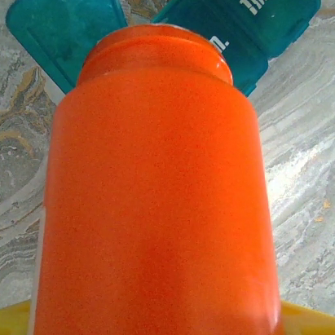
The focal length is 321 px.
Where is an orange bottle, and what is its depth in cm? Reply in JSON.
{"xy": [156, 209], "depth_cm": 5.8}
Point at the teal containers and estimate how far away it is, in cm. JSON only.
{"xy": [248, 30], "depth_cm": 10.8}
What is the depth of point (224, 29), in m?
0.106
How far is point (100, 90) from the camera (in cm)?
6.7
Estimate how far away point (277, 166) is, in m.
0.143
